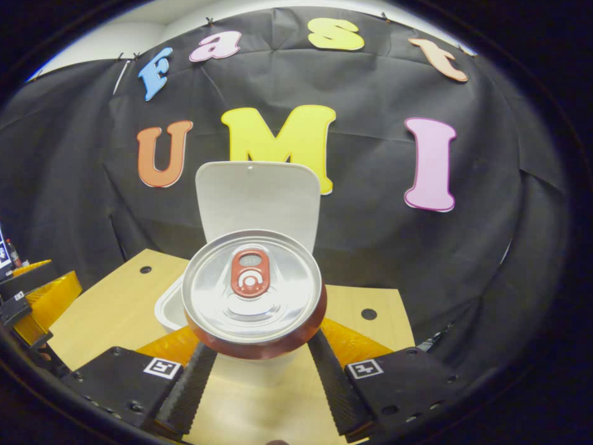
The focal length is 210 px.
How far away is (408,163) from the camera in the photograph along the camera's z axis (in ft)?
1.58

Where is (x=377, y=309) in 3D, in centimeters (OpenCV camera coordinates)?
(28.4, 31.9, 57.4)

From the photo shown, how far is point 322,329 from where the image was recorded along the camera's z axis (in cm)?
11.3

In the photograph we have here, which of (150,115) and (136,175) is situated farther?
(136,175)

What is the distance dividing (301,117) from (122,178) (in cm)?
84.9

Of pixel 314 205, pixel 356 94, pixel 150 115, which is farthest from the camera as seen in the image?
pixel 150 115

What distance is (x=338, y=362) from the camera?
73 mm

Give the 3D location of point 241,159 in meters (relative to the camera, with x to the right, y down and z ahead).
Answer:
(-0.165, -0.223, 0.578)

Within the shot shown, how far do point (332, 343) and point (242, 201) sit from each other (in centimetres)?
25.1

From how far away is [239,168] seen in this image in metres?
0.27

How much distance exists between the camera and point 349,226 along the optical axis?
23.11 inches

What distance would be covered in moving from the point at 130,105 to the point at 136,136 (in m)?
0.24

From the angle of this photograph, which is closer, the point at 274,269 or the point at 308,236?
the point at 274,269

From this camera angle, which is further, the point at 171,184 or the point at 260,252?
the point at 171,184

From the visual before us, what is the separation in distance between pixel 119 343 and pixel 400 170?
0.97 m

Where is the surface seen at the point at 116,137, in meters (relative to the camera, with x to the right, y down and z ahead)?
(-0.871, -0.514, 0.599)

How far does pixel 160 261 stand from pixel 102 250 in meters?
0.44

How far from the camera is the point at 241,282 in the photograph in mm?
92

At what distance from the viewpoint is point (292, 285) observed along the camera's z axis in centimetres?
9.4

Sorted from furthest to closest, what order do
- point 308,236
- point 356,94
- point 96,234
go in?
point 96,234, point 356,94, point 308,236

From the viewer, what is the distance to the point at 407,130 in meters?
0.45

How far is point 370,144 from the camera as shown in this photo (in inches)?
19.77
